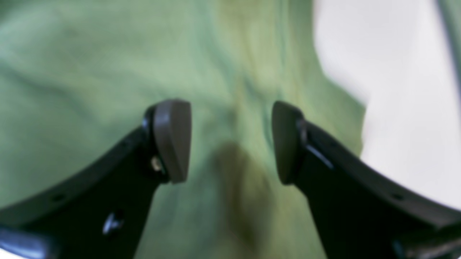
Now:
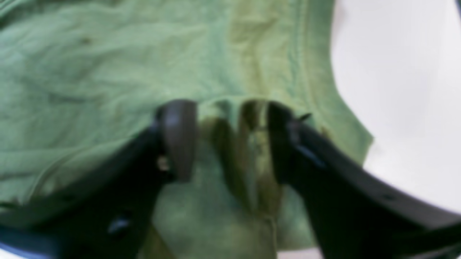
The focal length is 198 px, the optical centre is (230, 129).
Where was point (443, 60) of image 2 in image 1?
[418, 65]
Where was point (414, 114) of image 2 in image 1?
[399, 112]
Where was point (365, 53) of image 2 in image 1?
[347, 55]
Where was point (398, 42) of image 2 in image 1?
[376, 48]
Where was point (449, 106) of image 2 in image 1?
[431, 105]
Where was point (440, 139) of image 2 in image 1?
[427, 137]
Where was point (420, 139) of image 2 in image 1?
[409, 137]
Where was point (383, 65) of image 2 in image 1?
[365, 67]
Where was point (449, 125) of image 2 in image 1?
[434, 123]
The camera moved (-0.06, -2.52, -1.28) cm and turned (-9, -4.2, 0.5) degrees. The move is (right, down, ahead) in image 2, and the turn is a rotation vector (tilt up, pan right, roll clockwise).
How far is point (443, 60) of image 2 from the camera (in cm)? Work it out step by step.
Same point in image 1: (418, 65)
Lens distortion: small
With the camera's turn undone = (418, 65) rotated by (9, 4.2, -0.5) degrees = (462, 19)
Parallax in y = 19 - 60 = -41 px
Pixels from centre = 19 - 129 = -110 px
Depth = (focal length × move down - pixels from centre × move ahead) / parallax = (198 × (-2.52) - (-110) × (-1.28)) / (-41) = (-498.96 - 140.8) / (-41) = -639.76 / (-41) = 15.6 cm
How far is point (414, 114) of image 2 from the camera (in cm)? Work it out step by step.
Same point in image 1: (399, 112)
Lens distortion: small
With the camera's turn undone = (399, 112) rotated by (9, 4.2, -0.5) degrees = (431, 76)
Parallax in y = 76 - 114 = -38 px
Pixels from centre = 76 - 129 = -53 px
Depth = (focal length × move down - pixels from centre × move ahead) / parallax = (198 × (-2.52) - (-53) × (-1.28)) / (-38) = (-498.96 - 67.84) / (-38) = -566.8 / (-38) = 14.9 cm
